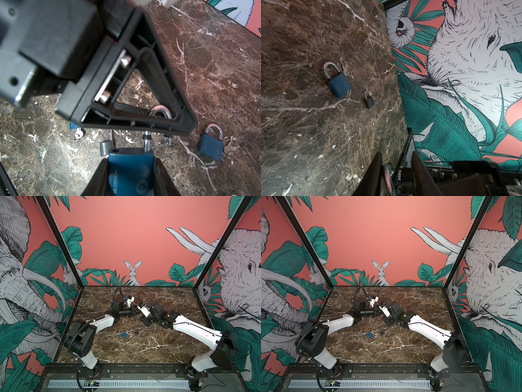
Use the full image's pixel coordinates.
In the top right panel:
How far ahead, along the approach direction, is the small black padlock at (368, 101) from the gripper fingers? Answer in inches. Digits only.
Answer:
9.2
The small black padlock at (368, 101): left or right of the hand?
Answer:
left
